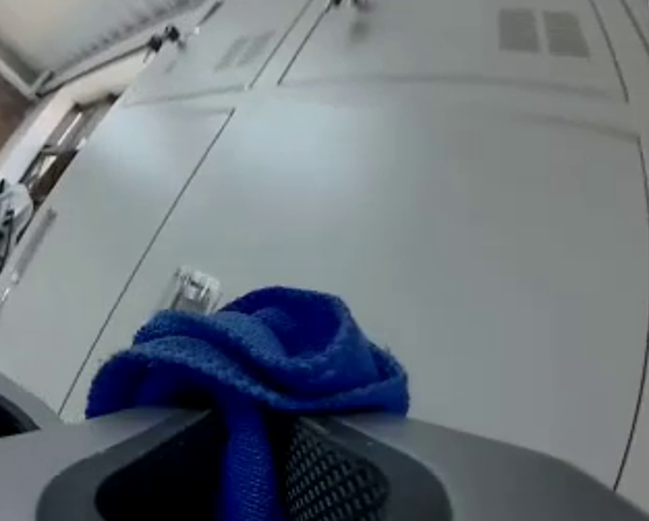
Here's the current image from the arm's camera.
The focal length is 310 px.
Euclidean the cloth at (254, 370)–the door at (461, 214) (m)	0.123
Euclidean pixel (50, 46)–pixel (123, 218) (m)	4.071
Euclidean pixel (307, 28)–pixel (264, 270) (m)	0.271
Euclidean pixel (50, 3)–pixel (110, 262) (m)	3.486
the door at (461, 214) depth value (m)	0.155
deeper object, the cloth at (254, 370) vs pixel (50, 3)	pixel (50, 3)
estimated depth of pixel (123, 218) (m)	0.238
